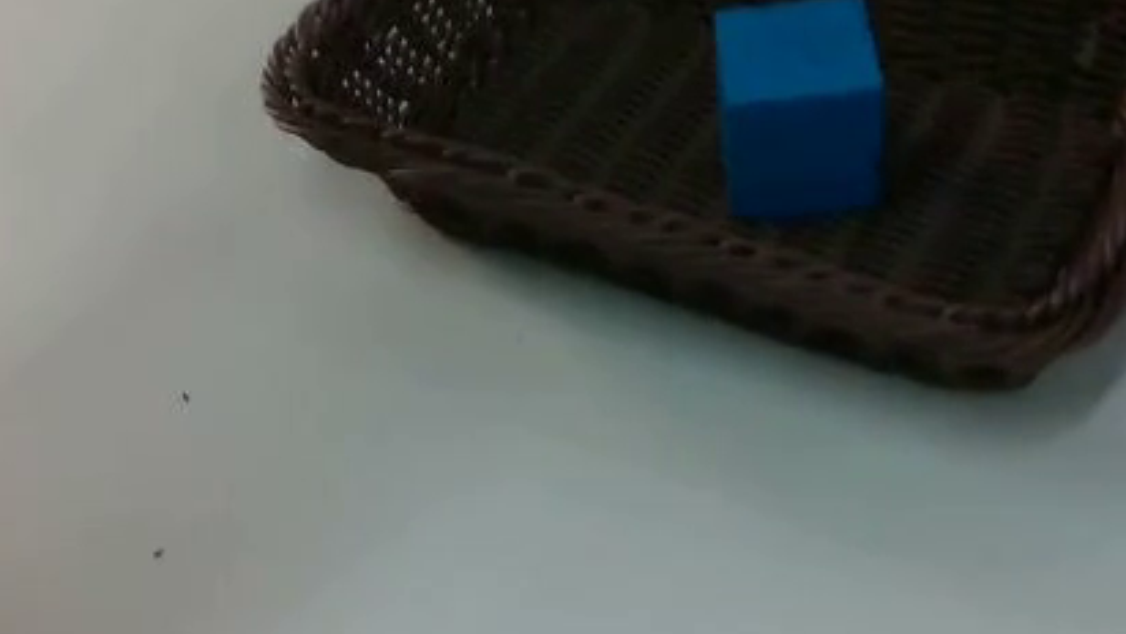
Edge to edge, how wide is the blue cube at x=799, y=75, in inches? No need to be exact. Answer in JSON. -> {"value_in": 2}
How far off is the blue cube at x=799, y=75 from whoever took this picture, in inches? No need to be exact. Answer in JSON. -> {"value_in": 21}
